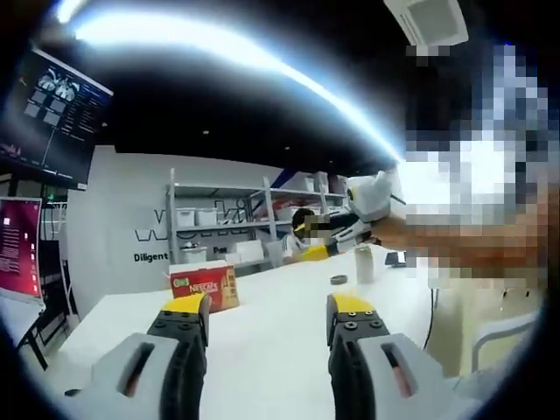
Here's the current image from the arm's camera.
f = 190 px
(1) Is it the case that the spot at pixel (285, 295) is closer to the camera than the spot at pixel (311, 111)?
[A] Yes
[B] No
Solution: A
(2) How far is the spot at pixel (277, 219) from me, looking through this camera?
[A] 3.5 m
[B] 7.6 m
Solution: A
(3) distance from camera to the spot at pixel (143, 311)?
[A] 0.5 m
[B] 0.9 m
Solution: A
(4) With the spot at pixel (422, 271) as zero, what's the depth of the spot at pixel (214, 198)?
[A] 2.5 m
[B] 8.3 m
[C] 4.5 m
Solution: A
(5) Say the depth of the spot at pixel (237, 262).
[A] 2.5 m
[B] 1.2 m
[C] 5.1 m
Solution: A
